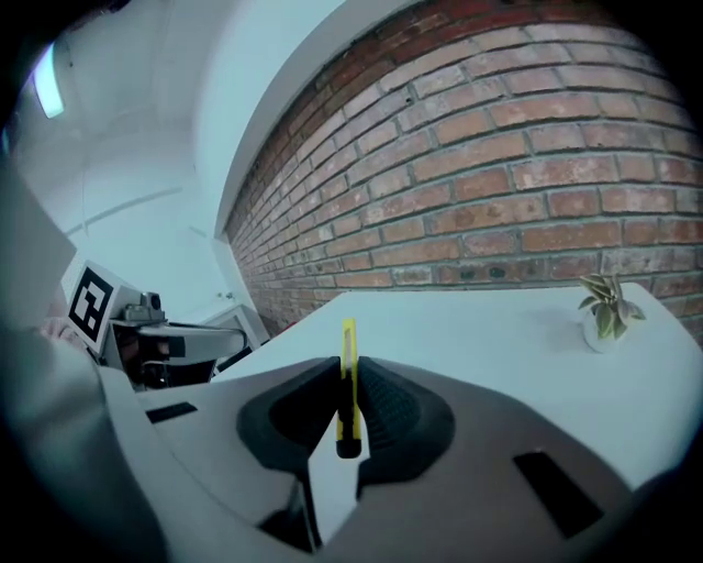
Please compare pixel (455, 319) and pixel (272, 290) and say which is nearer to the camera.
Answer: pixel (455, 319)
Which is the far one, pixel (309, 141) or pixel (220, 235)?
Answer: pixel (220, 235)
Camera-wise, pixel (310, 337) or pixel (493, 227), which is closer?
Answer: pixel (493, 227)
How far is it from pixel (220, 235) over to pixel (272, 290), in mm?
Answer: 1101
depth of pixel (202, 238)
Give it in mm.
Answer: 1393
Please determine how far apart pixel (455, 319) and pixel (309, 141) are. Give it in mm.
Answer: 633
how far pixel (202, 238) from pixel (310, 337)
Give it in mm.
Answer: 1923
